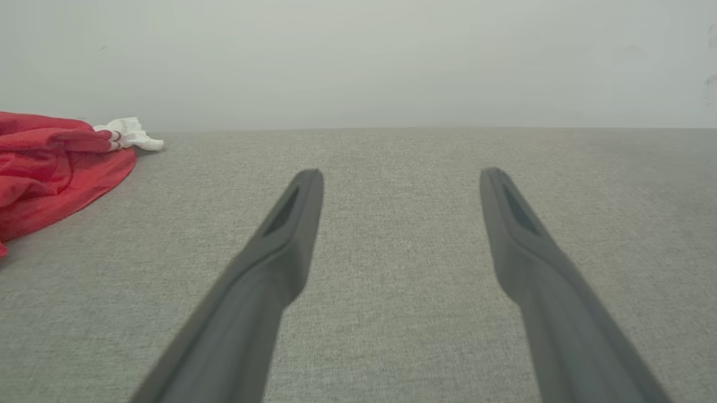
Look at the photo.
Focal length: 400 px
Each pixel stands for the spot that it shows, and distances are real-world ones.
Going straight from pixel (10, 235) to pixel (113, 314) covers 12 cm.
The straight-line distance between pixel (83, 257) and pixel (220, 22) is 41 cm.
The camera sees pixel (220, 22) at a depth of 58 cm.
